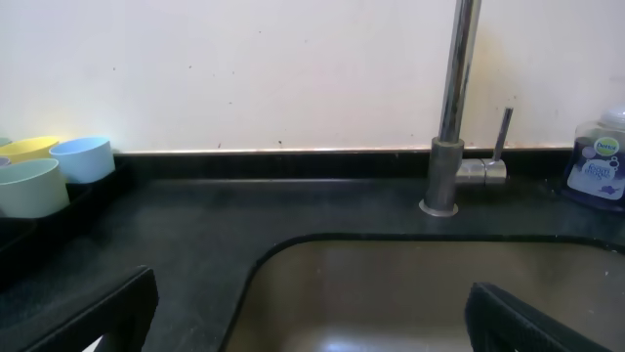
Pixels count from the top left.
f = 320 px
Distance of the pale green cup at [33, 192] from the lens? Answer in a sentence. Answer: The distance from the camera to the pale green cup at [33, 192] is 0.382 m.
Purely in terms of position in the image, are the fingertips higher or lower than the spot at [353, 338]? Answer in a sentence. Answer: In the image, the fingertips appear higher than the spot at [353, 338].
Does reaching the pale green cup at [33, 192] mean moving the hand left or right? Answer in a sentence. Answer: Relative to the gripper, the pale green cup at [33, 192] is on the left.
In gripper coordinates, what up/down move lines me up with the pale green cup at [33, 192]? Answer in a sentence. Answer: For the arm to point straight at the pale green cup at [33, 192], its up/down shift in the end effector's frame is 0.119 m down.
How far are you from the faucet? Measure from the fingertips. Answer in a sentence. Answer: The faucet sits 0.353 m from the gripper's fingertips.
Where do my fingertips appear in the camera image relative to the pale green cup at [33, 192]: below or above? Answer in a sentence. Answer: In the camera image, the fingertips are below the pale green cup at [33, 192].
